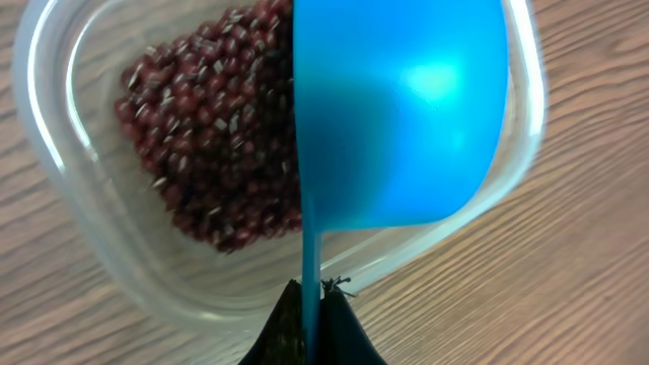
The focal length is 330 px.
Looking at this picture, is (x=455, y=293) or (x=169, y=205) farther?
(x=455, y=293)

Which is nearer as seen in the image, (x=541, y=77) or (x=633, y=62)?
(x=541, y=77)

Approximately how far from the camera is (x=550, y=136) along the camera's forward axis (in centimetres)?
22.8

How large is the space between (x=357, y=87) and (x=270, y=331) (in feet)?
0.203

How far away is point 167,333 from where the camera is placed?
160 millimetres

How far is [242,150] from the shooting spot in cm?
12.5

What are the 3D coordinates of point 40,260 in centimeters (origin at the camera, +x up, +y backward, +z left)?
(-3.4, -14.0, 12.1)

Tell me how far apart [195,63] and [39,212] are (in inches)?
3.81

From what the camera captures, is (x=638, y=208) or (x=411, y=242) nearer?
(x=411, y=242)

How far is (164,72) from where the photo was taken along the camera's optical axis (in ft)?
0.357

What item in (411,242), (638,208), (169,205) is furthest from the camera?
(638,208)

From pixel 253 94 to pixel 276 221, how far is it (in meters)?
0.052

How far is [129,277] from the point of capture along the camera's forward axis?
15.2 cm

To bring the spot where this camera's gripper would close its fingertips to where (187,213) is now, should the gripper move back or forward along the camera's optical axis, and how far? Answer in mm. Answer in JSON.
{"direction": "forward", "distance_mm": 27}

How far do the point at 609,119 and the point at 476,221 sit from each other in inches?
5.55

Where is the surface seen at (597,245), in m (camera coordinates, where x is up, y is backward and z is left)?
(-0.051, -0.255, -0.216)

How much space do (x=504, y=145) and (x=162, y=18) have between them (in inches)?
8.16

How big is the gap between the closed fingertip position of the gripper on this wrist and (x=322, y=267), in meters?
0.089

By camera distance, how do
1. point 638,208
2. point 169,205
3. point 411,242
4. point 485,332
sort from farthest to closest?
point 638,208 → point 485,332 → point 411,242 → point 169,205

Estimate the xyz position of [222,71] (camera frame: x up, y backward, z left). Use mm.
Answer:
(39, -117, 35)

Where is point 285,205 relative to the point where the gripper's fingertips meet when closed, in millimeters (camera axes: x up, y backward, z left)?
(25, -43, 15)

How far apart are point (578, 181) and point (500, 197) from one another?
7.6cm

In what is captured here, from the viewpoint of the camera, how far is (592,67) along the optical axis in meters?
0.234

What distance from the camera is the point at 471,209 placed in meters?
0.211

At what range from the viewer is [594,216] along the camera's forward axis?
0.251 meters

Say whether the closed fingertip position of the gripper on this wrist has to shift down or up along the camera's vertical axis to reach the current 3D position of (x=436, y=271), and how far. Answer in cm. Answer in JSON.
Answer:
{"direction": "down", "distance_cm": 2.3}

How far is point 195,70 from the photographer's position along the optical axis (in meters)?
0.112
